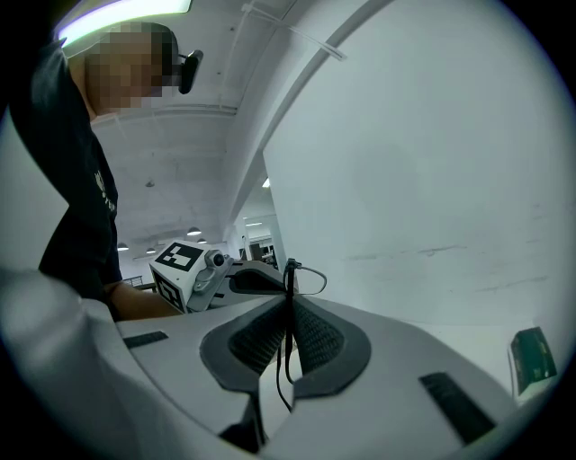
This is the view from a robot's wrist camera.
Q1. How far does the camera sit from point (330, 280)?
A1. 73.8 cm

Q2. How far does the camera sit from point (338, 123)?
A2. 52.5 cm

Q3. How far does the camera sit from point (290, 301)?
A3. 10.3 cm

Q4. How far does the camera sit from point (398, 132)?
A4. 33.8 cm

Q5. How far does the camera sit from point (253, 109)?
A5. 128.9 cm

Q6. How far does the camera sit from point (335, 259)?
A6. 68.9 cm

